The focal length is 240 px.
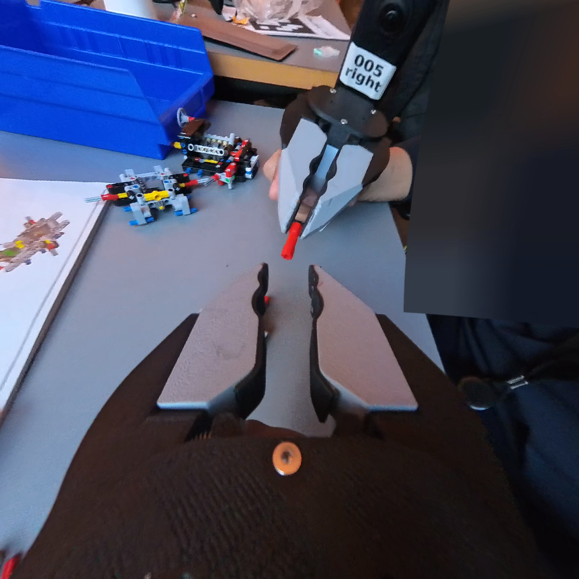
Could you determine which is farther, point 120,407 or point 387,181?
point 387,181

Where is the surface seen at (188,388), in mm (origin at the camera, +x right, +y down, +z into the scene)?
(-28, 28, 67)

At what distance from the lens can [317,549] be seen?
1.54 inches

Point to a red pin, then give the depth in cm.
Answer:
(291, 239), 15.1 cm

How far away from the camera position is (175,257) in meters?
0.253

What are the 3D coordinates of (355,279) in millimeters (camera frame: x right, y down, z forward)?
(71, -11, 264)

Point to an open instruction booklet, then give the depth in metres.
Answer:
(37, 250), 0.232 metres

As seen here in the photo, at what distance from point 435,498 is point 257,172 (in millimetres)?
381

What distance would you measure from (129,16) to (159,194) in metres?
0.339

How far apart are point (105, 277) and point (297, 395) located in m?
0.207

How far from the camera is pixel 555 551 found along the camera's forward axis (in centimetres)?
22.8

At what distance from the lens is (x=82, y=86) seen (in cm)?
27.3

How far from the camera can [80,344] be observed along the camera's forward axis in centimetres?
19.3

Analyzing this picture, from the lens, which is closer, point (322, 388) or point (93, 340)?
point (322, 388)

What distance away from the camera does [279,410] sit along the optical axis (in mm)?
184

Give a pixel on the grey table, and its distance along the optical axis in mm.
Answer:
[156, 297], 224 mm

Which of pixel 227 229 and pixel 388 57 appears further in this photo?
pixel 227 229

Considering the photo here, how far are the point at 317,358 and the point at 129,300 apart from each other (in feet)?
0.690

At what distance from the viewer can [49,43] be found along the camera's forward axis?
40.5 centimetres

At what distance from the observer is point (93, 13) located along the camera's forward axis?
368 mm

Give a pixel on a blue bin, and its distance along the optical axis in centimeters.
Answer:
(94, 78), 26.4 centimeters
